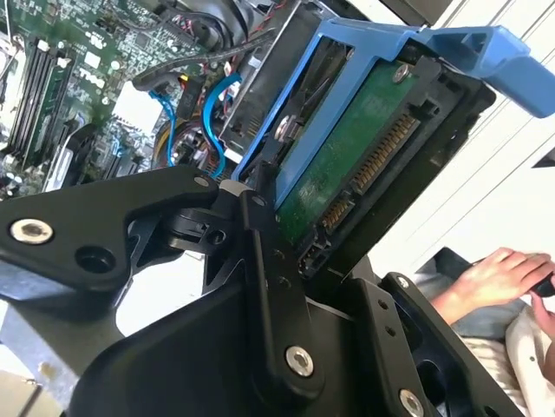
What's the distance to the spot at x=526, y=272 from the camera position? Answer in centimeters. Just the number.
62.1
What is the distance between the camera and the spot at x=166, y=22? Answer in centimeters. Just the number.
34.0
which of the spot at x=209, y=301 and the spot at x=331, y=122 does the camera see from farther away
spot at x=331, y=122
